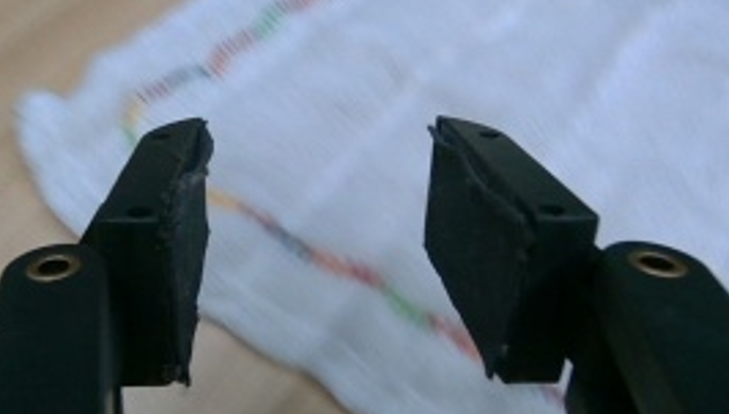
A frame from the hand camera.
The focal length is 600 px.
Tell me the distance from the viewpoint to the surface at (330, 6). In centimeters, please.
21.3 cm.
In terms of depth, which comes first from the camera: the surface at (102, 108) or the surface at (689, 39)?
The surface at (102, 108).
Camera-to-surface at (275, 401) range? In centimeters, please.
14.4 cm.
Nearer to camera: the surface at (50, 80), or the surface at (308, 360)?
The surface at (308, 360).
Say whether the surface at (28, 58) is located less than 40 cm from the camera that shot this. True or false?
True.
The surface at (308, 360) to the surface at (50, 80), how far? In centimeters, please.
12.5 cm.
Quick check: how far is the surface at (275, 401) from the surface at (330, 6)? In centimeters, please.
13.8 cm.
